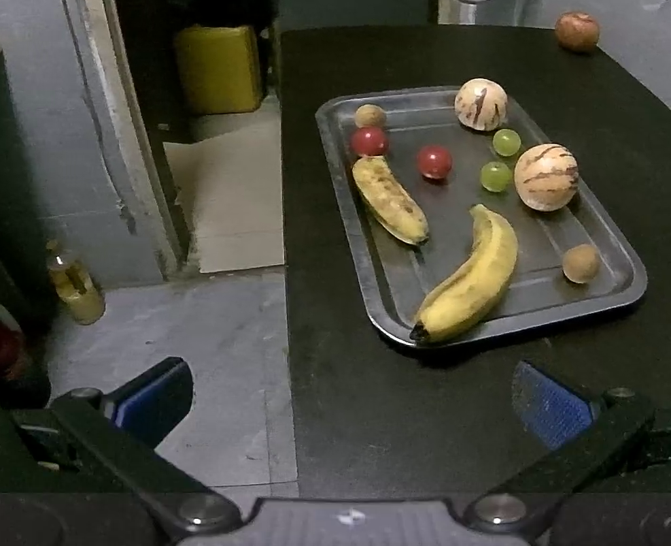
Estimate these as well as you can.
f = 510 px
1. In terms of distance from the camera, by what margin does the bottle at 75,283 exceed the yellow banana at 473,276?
0.920 m
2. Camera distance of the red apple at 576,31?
0.581 m
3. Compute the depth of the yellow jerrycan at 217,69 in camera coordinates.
1.756 m
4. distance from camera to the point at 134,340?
1.224 m
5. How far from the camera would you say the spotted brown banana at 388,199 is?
0.350 m
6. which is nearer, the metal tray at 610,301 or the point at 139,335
the metal tray at 610,301
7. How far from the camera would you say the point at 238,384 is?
1.134 m
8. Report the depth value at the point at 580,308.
0.297 m
